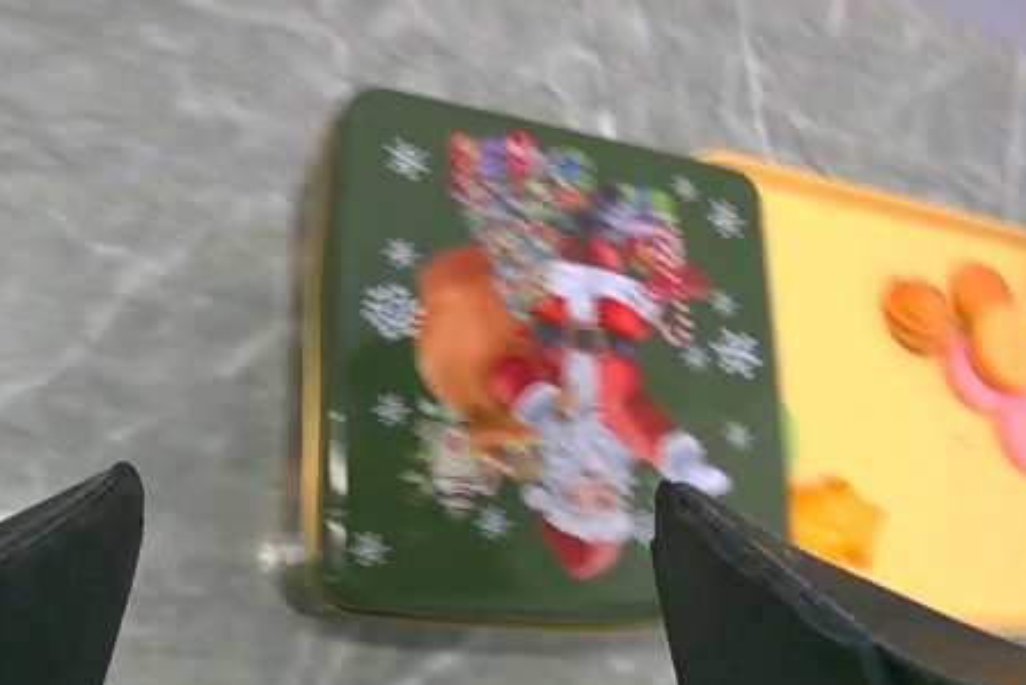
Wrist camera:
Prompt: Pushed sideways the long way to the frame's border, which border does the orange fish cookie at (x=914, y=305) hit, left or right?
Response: Left

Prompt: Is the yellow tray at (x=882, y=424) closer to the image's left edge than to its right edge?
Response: No

